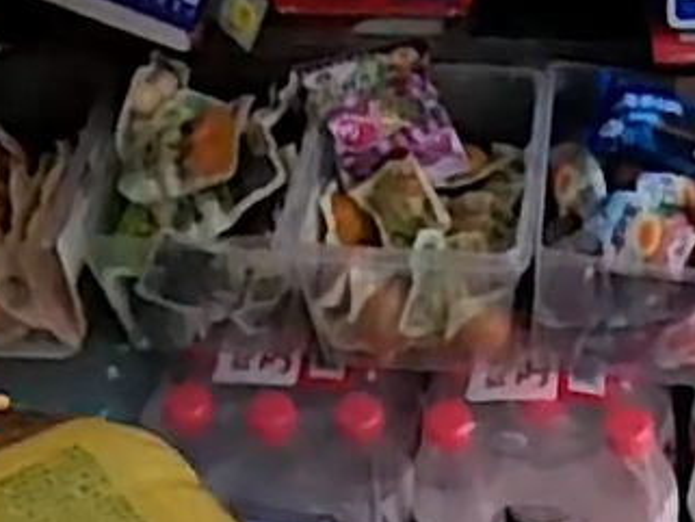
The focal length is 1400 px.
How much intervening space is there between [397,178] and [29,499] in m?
0.682

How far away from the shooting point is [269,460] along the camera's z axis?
0.979 m

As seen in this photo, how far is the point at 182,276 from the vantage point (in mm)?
1068

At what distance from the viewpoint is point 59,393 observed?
103.7cm

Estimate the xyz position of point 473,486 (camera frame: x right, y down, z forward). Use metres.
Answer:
(0.084, 0.150, 0.925)

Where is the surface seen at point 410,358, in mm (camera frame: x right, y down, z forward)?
(44, 68, 974)

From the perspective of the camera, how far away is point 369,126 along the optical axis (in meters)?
0.949

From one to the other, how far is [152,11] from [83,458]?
71.4 cm

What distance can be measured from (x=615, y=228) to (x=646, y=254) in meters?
0.025

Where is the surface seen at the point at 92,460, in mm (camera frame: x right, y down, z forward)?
(-50, 39, 282)

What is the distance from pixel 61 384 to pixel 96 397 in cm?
3.4

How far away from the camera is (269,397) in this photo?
96.3cm

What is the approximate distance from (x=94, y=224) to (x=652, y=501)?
1.369 feet

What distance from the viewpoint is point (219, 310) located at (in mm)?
969

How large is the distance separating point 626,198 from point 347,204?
194mm

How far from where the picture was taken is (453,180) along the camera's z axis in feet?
3.145

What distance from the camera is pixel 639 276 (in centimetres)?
87.4

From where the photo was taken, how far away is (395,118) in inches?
37.11
